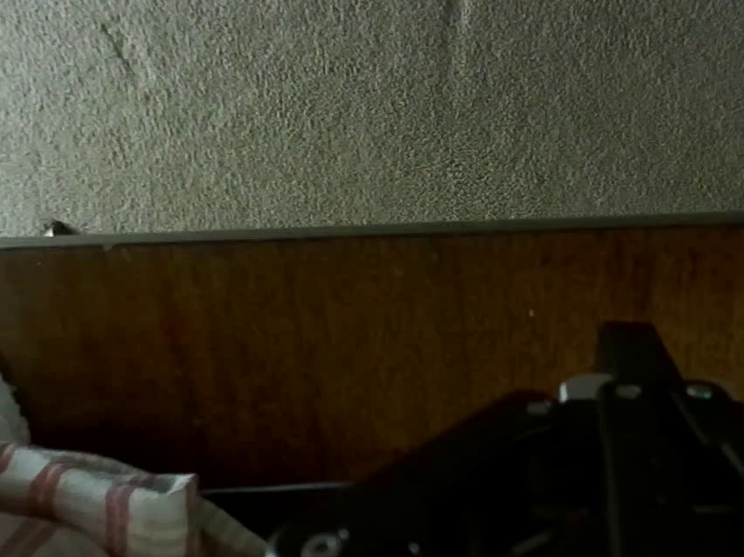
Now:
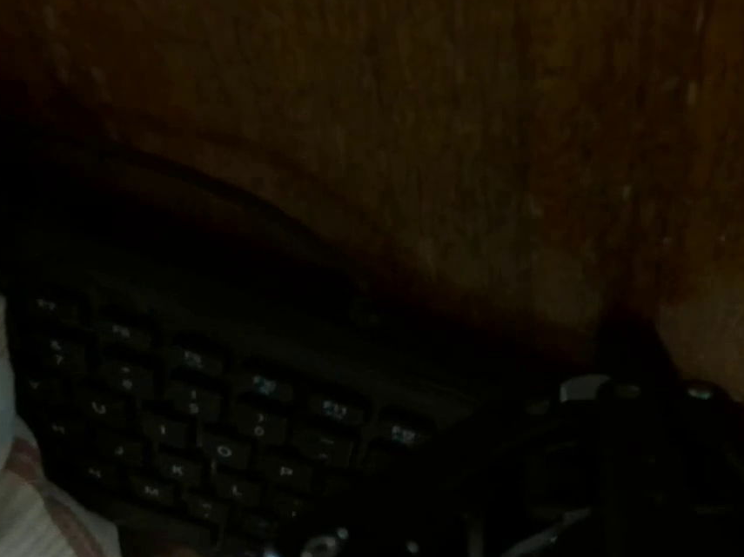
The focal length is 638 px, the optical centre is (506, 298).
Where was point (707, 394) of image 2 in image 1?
on the gripper
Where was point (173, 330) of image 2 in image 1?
out of view
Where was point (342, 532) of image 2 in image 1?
on the gripper
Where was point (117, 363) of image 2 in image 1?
out of view
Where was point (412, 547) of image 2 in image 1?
on the gripper
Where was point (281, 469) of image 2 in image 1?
out of view
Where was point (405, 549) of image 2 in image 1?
on the gripper
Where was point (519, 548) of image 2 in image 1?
on the gripper
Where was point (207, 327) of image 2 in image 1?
out of view
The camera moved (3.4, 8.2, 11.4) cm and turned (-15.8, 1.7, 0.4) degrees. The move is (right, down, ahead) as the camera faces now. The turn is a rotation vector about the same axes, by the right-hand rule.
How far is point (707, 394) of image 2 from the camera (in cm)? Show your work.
Same point in image 1: it moves with the camera, so can't triangulate
Depth by eye ≈ 12.7 cm
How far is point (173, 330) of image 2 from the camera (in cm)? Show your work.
Same point in image 1: out of view, so can't triangulate
Depth by eye ≈ 16.5 cm
